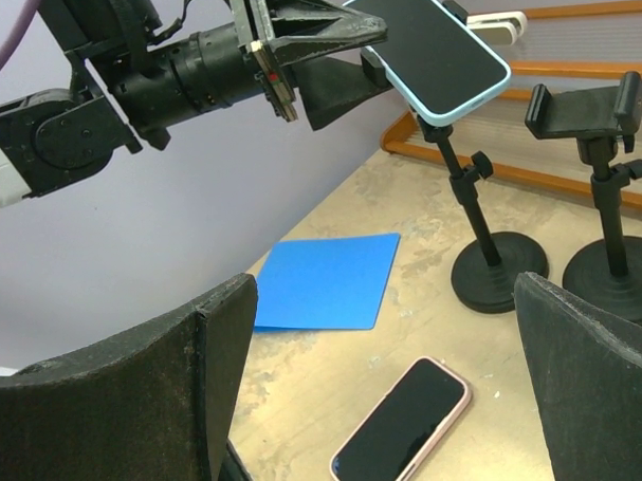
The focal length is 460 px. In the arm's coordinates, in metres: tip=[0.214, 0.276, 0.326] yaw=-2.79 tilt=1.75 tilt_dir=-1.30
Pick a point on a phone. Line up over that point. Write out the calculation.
Phone: at (389, 444)
Where the gripper would land: below the image
Gap right in the image: about -0.137 m
Gap up in the image: about 0.102 m
Image right, in the arm's axes = (cos(yaw), sin(yaw)) = (cos(-2.79), sin(-2.79)) = (-0.939, -0.344)
Image up, in the arm's axes = (-sin(yaw), cos(yaw)) = (0.344, -0.939)
Move = gap right * image right + gap up * image up = -0.137 * (-0.939, -0.344) + 0.102 * (0.344, -0.939) = (0.164, -0.049) m
Goal = tip + move = (0.214, 0.276) + (0.164, -0.049) = (0.378, 0.227) m
Distance to move = sqrt(0.164^2 + (-0.049)^2) = 0.171 m
Already lined up (within 0.02 m)? 0.171 >= 0.02, so no
